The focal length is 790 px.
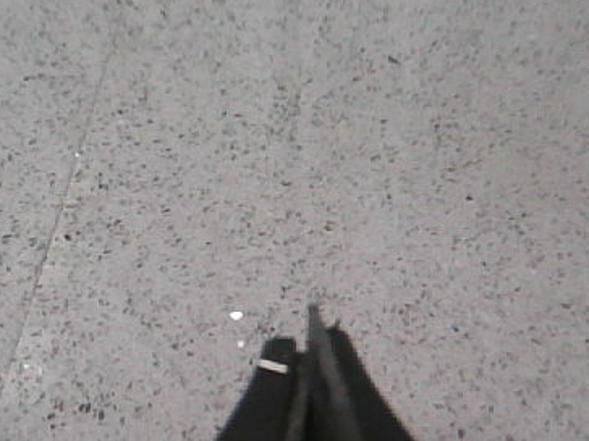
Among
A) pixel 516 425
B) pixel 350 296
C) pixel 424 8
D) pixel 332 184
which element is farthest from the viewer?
pixel 424 8

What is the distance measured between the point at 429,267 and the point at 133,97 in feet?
0.46

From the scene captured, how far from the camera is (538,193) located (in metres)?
0.30

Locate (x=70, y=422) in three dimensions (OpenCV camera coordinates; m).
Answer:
(-0.072, 0.064, 0.260)

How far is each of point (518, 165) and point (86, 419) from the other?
0.18 metres

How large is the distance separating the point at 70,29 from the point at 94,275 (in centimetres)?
12.6

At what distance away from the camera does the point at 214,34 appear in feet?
1.14

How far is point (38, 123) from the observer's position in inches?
12.73

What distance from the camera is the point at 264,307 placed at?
27.9 cm

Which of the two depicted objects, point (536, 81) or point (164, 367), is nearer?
point (164, 367)

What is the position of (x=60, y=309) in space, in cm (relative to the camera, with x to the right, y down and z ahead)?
(-8.1, 3.1, 28.0)

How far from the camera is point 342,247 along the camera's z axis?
0.956 ft

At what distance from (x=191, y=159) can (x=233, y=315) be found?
0.229ft

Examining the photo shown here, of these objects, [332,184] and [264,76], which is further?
[264,76]

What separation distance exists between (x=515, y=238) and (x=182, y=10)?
17.8cm

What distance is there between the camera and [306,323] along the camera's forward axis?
27.5 centimetres

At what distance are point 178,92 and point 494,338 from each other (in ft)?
0.52

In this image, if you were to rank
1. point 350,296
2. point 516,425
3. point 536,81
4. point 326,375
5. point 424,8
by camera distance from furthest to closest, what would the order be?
point 424,8 > point 536,81 > point 350,296 > point 516,425 > point 326,375

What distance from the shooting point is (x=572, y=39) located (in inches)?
13.51

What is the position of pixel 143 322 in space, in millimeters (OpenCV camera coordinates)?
(-52, 35, 277)

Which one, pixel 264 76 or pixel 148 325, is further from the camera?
pixel 264 76

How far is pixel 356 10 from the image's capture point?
1.163 ft

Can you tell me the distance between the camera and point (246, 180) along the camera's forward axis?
308 millimetres
